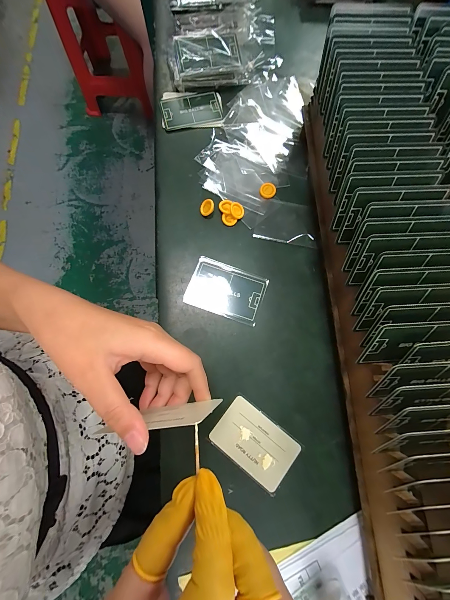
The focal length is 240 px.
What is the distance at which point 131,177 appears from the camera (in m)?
1.180

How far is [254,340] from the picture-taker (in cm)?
27.8

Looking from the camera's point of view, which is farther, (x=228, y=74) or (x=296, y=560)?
(x=228, y=74)

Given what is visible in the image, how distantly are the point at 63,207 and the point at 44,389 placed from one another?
1.132 m

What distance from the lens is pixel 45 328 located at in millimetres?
171

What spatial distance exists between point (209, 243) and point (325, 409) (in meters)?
0.234

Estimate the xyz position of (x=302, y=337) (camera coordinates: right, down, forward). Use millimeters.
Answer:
(88, 43, 277)

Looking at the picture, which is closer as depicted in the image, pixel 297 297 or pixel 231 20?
pixel 297 297

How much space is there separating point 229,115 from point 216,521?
43.1cm

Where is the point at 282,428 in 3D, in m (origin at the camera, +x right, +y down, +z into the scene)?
(0.061, 0.137, 0.258)

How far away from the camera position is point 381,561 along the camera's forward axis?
21.3 centimetres

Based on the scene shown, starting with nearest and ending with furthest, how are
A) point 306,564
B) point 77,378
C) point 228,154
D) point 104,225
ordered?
point 77,378, point 306,564, point 228,154, point 104,225

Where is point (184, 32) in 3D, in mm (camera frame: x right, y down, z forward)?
(-57, -377, 341)

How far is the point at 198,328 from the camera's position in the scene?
27.9 cm

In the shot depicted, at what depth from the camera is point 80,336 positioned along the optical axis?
168 millimetres

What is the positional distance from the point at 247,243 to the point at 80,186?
4.047 ft

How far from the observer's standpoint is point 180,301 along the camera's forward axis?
286mm

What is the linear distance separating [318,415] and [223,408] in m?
0.103

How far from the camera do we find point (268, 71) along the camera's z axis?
356mm

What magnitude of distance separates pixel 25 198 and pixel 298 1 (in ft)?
4.285

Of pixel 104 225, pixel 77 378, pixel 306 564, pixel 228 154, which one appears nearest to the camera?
pixel 77 378

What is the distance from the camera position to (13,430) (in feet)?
0.640

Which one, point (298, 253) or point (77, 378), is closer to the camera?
point (77, 378)
